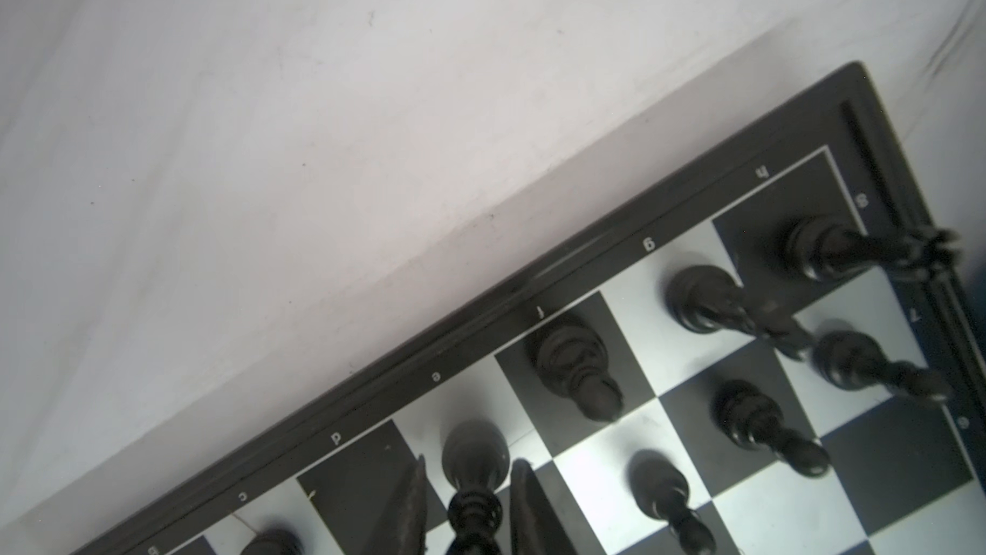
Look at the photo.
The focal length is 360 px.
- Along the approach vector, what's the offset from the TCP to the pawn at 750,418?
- 1.1 centimeters along the approach axis.
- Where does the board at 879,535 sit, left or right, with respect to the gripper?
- Right, as far as I can tell.
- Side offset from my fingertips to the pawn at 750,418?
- 7.9 centimeters right, roughly.
